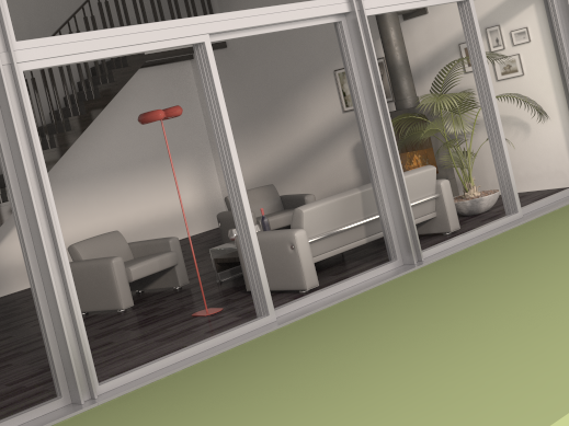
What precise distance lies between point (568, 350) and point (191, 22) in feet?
11.7

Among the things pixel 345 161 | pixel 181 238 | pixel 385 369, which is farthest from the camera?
pixel 181 238

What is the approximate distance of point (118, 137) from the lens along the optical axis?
14341 millimetres

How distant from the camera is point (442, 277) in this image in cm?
759

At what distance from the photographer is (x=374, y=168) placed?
27.2ft

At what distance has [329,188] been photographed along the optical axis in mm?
13637

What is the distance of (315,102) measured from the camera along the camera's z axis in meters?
13.4

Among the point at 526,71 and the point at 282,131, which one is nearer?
the point at 526,71

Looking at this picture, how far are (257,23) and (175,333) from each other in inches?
100

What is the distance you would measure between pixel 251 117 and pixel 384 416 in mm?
10124

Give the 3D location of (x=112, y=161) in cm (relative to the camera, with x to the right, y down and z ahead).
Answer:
(-254, -76, 1424)

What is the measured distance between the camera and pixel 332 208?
8.47 meters

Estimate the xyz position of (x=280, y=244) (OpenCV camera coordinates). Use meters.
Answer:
(-0.04, 0.27, 8.28)

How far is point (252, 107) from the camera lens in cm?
1444

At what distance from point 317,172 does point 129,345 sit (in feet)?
21.0

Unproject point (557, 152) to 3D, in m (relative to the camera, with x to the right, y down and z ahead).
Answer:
(3.02, -0.67, 10.81)

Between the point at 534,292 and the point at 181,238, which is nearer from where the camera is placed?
the point at 534,292

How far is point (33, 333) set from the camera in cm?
945

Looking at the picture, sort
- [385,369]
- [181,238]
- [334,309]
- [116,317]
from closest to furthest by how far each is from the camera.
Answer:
[385,369] < [334,309] < [116,317] < [181,238]

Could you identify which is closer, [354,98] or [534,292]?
[534,292]

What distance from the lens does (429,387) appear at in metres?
5.01

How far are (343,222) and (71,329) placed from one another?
122 inches

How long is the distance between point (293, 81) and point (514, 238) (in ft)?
19.1
